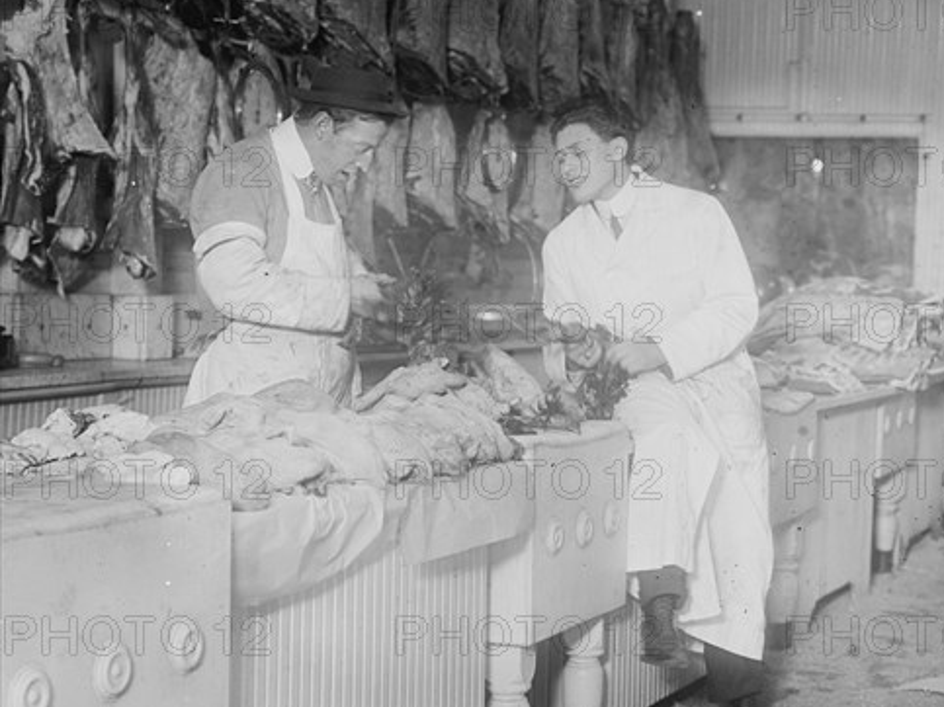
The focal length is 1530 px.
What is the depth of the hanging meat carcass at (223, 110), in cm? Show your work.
Edges: (220, 66), (212, 158)
Actual size ≈ 33.8 cm
Size in the image = √((220 − 212)² + (158 − 66)²) = 92 px
Distance = focal length × actual size ÷ size in the image = 1530 × 33.8 ÷ 92 = 562.1 cm
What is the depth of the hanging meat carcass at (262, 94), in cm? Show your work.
Edges: (253, 41), (266, 128)
Actual size ≈ 33.0 cm
Size in the image = √((266 − 253)² + (128 − 41)²) = 88 px
Distance = focal length × actual size ÷ size in the image = 1530 × 33.0 ÷ 88 = 573.8 cm
